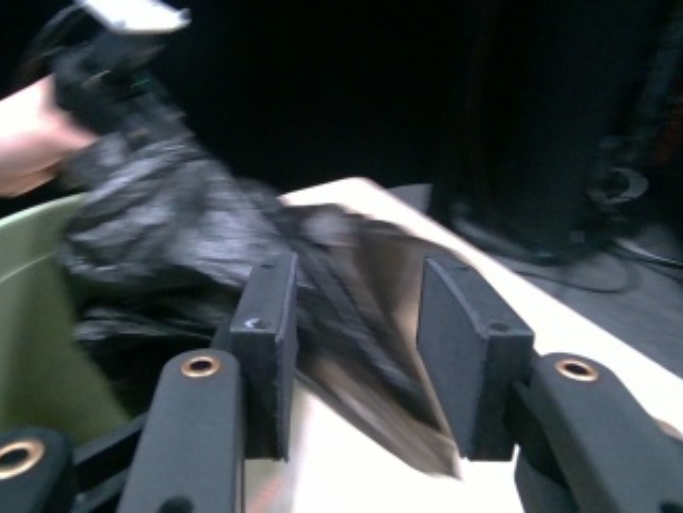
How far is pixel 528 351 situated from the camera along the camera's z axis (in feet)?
0.24

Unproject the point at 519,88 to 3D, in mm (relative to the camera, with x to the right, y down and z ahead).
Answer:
(574, -543, 1533)

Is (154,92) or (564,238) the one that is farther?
(564,238)

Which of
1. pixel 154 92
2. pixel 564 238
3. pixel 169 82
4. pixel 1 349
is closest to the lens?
pixel 1 349

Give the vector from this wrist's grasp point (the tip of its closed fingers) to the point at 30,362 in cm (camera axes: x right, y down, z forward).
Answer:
(-19.3, 5.9, 16.0)

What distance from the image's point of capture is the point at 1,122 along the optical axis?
301 mm

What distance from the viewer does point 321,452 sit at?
1.201 ft

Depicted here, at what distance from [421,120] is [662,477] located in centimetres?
173.0

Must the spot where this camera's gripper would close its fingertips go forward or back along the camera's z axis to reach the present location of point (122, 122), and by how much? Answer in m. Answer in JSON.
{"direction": "forward", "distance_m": 0.192}

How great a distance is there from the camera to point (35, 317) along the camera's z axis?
0.28 metres

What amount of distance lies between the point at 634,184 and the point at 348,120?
1.14m

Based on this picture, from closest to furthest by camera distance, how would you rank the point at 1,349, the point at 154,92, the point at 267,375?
the point at 267,375 → the point at 1,349 → the point at 154,92

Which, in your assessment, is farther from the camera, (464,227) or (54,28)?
(464,227)

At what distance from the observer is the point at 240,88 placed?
1.30 meters

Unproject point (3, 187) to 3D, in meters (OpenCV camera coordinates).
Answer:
(-0.250, -0.051, 0.326)

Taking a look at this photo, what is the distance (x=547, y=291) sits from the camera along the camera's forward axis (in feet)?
5.57

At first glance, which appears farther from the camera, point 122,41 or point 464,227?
point 464,227

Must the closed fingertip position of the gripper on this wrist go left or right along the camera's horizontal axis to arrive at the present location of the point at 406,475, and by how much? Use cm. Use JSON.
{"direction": "right", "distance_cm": 4.7}

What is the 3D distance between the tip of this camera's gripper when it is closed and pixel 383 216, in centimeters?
57.9

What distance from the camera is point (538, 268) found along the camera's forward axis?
70.79 inches

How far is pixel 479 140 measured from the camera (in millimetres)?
1693

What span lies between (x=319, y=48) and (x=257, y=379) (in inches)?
56.54

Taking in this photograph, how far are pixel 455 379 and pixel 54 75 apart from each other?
32.7 cm

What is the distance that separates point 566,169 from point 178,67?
1250mm

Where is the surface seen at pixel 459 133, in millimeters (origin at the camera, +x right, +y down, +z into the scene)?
(417, -435, 1669)

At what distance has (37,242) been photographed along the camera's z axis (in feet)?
0.90

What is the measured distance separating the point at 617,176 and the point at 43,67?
6.406ft
